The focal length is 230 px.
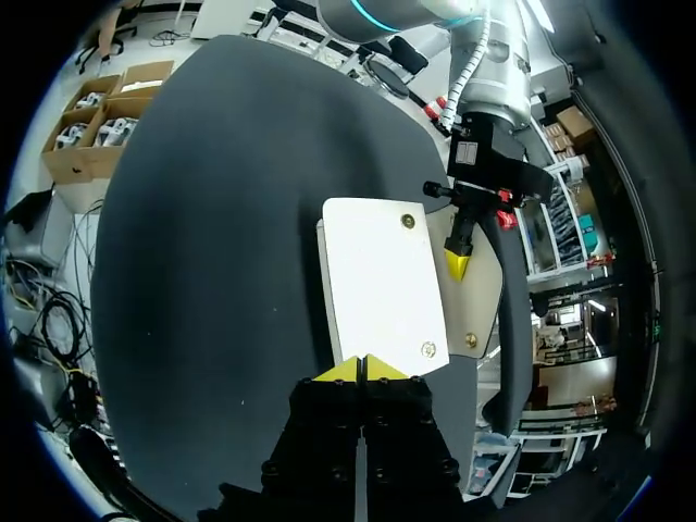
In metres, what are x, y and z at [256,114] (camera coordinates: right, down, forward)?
(-0.148, -0.220, 0.245)

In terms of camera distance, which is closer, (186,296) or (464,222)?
(186,296)

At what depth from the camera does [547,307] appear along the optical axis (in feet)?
4.462

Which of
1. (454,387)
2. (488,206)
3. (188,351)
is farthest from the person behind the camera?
(454,387)

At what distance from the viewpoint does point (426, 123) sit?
2.749 m

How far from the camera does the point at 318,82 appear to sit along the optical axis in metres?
0.344

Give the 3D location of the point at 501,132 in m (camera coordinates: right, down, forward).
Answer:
(0.138, -0.135, 0.163)

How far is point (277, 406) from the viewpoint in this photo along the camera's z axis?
0.196 meters

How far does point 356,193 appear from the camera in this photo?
0.339m

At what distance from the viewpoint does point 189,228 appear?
17.6cm

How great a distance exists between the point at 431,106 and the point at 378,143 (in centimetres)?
350.9

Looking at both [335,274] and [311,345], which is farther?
[311,345]

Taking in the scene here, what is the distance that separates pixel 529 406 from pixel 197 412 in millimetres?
3957

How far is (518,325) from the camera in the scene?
0.929 metres

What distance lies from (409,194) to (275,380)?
1.327 feet

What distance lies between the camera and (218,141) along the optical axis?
0.205m

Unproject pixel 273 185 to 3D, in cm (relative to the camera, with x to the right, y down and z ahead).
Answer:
(-10.5, -10.2, 24.8)

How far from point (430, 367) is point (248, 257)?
22.9cm

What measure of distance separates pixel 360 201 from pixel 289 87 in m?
0.287

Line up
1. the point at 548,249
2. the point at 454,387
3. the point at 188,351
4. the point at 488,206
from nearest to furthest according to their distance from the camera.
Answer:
the point at 188,351, the point at 488,206, the point at 454,387, the point at 548,249

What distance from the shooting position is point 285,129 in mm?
274

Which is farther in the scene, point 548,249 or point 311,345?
point 548,249

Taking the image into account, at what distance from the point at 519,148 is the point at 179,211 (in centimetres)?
35.4
